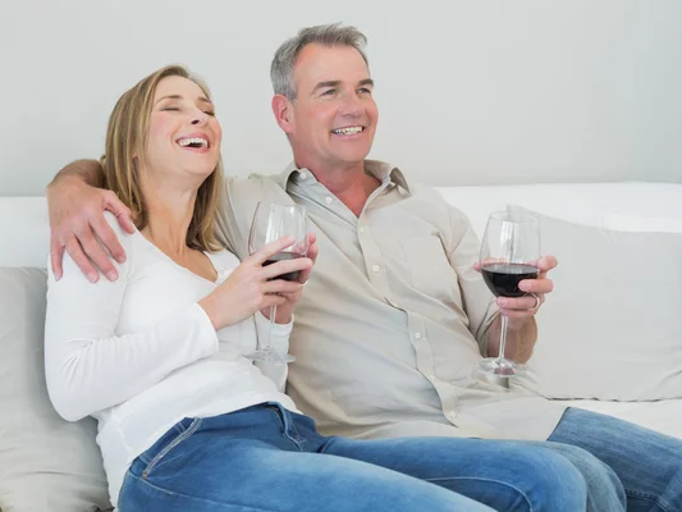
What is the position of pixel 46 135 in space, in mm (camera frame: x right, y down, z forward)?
(-810, -333, 2604)

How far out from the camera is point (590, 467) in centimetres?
168

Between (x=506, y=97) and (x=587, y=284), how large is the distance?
0.90 metres

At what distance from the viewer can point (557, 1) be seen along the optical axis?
127 inches

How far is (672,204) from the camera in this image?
296 centimetres

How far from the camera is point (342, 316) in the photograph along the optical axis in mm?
2154

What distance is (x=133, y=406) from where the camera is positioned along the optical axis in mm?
1712

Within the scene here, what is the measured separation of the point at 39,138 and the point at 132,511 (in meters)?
1.35

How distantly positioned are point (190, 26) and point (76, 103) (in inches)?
15.7

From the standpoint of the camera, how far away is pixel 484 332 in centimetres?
228

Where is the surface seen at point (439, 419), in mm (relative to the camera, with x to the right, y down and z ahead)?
(215, 355, 2060)

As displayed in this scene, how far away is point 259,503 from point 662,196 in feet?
6.52

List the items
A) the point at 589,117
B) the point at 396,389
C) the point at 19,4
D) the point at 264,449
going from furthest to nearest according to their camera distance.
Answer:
the point at 589,117 > the point at 19,4 > the point at 396,389 > the point at 264,449

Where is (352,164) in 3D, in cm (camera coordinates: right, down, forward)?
(3, -22, 231)

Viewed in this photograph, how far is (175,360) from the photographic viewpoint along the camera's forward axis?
171cm

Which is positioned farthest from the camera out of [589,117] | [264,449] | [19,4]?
[589,117]

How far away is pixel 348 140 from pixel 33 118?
2.99 feet

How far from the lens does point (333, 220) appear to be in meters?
2.27

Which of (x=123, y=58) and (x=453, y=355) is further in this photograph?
(x=123, y=58)

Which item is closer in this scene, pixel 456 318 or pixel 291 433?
pixel 291 433

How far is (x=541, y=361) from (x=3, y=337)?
1354mm

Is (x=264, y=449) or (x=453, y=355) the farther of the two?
(x=453, y=355)

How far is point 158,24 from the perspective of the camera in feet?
8.79
